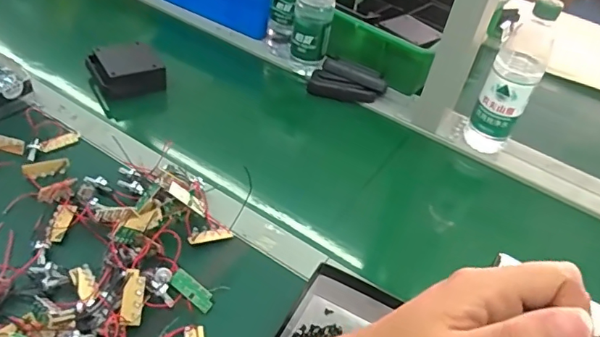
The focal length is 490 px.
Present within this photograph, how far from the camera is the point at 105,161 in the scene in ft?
2.111

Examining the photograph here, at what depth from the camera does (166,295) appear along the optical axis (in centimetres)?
46.4

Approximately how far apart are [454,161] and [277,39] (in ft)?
1.176

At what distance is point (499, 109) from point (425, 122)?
107 millimetres

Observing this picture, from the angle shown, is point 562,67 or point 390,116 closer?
point 390,116

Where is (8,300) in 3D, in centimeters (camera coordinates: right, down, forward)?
(-26.6, 12.0, 45.2)

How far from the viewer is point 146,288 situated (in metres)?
0.458

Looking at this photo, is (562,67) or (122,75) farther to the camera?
(562,67)

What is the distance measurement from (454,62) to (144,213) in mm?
453

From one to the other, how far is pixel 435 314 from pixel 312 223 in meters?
0.766

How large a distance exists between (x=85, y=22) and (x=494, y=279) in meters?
1.224

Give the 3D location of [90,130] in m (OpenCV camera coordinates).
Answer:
(-0.279, -0.051, 0.661)

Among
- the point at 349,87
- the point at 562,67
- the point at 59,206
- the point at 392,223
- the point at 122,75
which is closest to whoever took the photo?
the point at 59,206

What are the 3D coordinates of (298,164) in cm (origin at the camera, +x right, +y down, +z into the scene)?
(-0.2, -0.7, 95.7)

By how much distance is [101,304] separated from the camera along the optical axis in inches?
17.64

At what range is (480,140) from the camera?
0.740 m

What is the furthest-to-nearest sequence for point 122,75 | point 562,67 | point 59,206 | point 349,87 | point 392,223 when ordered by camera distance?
point 562,67, point 392,223, point 349,87, point 122,75, point 59,206

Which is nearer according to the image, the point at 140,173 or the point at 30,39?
the point at 140,173

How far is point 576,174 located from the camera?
727 mm

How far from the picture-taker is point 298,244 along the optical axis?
0.569 meters

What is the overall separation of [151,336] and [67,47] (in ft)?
3.418

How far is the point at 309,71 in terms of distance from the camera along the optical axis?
84.3cm

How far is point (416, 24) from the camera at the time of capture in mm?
835
